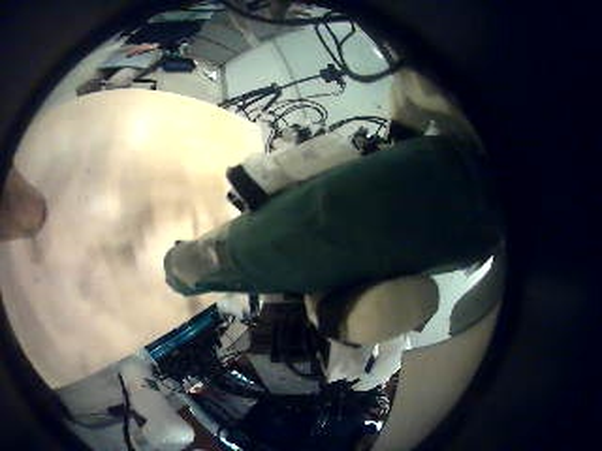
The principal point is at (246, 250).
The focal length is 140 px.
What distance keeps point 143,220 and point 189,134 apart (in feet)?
1.01

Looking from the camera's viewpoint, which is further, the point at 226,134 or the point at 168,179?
the point at 226,134

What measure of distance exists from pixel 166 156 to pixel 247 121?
0.49 m

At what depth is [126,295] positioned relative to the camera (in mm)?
270

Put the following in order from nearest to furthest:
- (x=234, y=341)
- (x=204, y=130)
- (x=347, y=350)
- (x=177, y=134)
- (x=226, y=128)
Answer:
(x=347, y=350), (x=177, y=134), (x=204, y=130), (x=226, y=128), (x=234, y=341)

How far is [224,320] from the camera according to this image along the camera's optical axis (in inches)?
23.20

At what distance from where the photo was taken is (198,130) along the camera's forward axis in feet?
1.20

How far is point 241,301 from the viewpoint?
1.718 feet

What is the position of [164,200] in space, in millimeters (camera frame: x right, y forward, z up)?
(-226, 331, 135)

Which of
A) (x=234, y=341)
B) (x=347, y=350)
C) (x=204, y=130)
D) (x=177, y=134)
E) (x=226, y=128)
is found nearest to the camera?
(x=347, y=350)

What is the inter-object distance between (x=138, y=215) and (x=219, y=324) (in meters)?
0.53

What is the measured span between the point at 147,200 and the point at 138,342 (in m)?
0.39

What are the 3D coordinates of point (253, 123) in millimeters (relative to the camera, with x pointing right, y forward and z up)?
(22, 562, 654)

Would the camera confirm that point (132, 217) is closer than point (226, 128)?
Yes

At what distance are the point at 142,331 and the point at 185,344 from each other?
0.22 meters

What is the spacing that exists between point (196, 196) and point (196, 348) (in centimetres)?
60.0

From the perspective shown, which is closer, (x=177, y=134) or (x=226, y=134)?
(x=177, y=134)

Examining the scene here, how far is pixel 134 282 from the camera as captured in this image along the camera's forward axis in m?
0.29

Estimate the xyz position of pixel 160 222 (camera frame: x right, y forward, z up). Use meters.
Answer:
(-0.233, 0.332, 0.073)

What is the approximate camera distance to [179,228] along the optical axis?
37.6cm

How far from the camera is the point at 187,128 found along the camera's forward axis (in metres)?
0.33

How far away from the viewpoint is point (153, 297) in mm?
325

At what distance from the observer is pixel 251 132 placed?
564 mm
